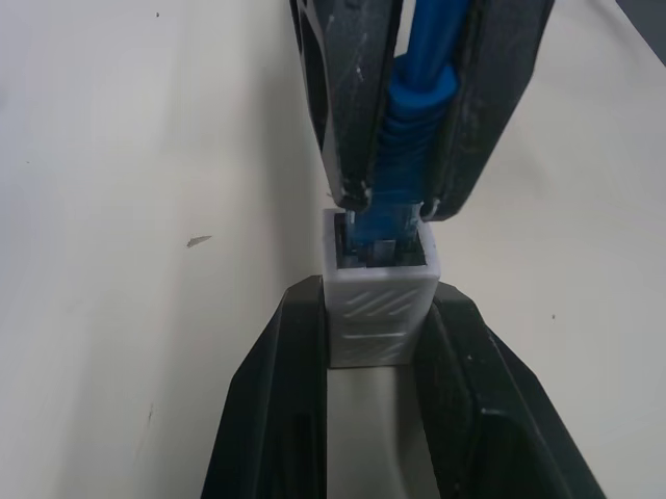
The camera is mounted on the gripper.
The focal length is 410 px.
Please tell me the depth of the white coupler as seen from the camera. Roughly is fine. 0.08 m
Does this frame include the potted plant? no
